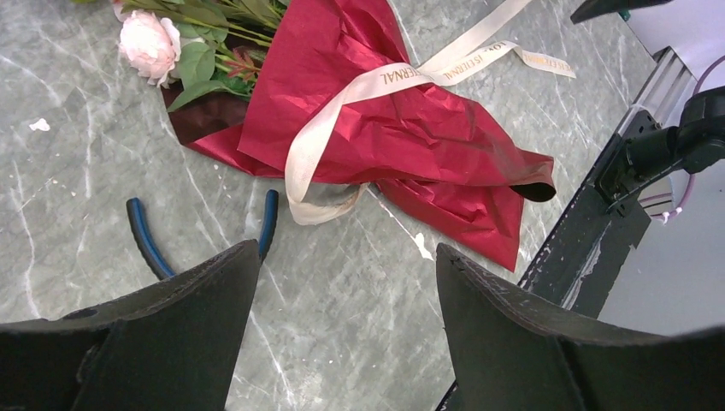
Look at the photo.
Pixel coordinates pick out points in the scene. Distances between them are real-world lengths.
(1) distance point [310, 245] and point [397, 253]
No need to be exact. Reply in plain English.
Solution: That's roughly 94 millimeters.
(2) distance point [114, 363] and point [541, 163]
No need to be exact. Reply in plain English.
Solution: That's roughly 410 millimeters.
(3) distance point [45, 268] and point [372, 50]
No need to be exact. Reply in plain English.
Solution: That's roughly 324 millimeters.
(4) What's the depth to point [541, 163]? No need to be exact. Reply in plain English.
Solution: Close to 391 millimeters.
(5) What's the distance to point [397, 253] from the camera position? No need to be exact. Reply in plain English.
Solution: That's 391 millimeters.
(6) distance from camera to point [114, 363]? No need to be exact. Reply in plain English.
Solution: 63 millimeters.
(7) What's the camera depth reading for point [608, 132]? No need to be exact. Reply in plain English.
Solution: Its depth is about 565 millimeters.
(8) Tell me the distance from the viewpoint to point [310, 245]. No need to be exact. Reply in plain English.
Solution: About 358 millimeters.
